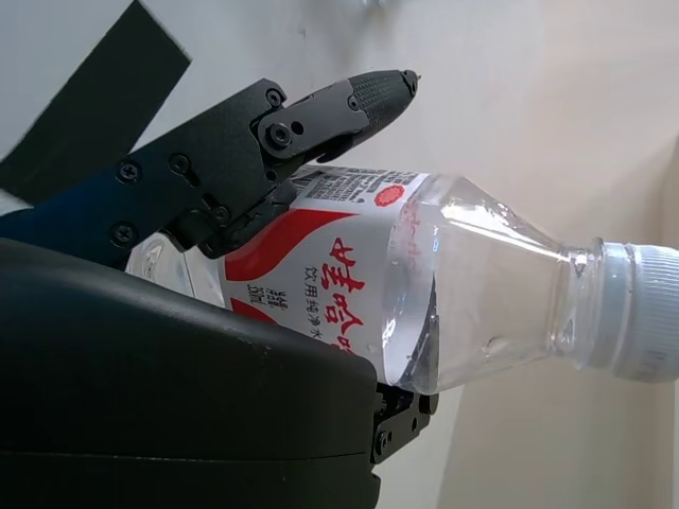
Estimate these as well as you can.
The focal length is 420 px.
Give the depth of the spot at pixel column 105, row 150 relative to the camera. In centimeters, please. about 15.2 cm
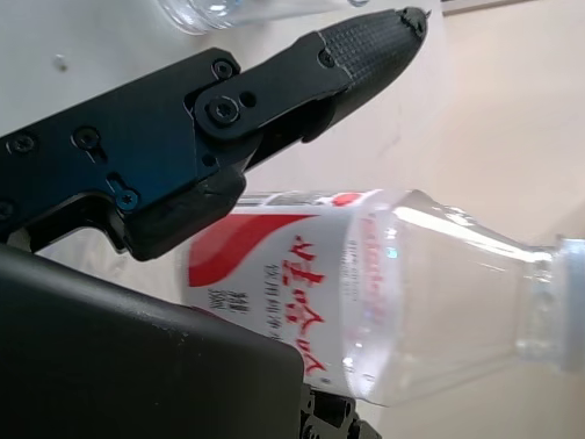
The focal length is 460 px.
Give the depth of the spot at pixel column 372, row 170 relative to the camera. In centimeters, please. about 43.2 cm
